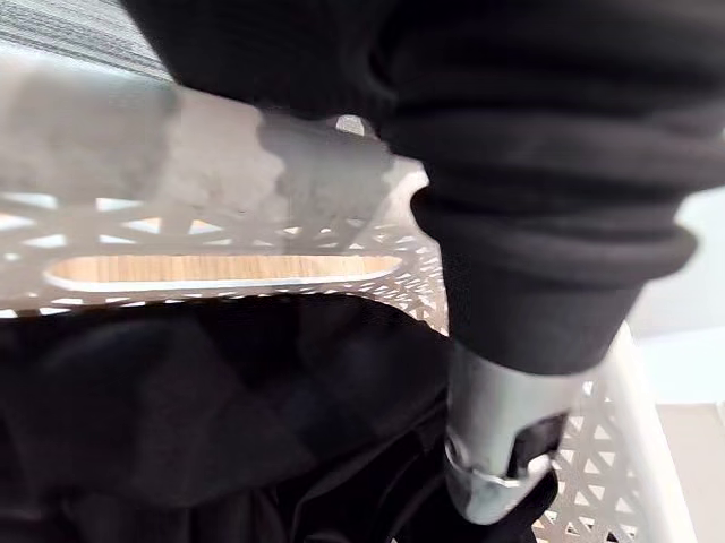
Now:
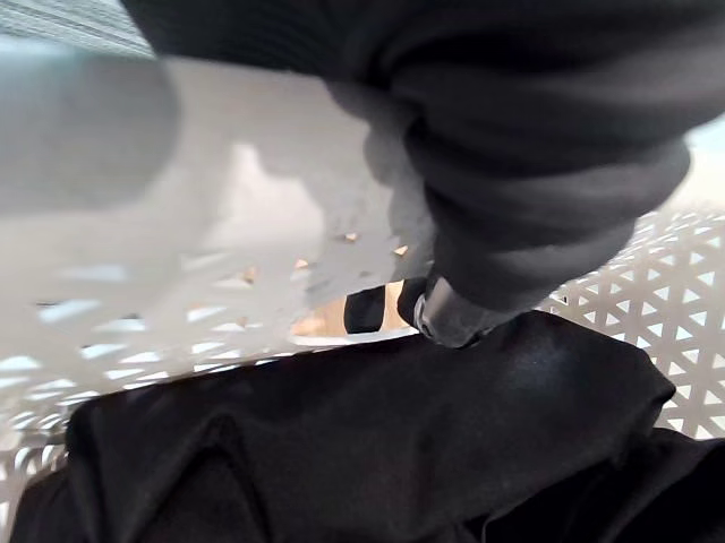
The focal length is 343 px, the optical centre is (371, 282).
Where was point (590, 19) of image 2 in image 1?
on the gripper
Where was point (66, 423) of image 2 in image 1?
out of view
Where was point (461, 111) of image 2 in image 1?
on the gripper
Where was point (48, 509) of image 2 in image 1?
out of view
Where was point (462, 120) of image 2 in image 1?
on the gripper
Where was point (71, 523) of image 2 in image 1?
out of view
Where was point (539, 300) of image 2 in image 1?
on the gripper
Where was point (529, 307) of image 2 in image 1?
on the gripper
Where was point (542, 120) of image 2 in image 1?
on the gripper
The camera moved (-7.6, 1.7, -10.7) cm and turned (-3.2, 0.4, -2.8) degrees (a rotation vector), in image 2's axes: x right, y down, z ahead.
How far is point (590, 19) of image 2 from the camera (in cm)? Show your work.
In image 1: it moves with the camera, so can't triangulate
Depth by eye ≈ 3.4 cm
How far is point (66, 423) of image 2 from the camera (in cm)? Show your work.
In image 1: out of view, so can't triangulate
Depth by eye ≈ 12.4 cm
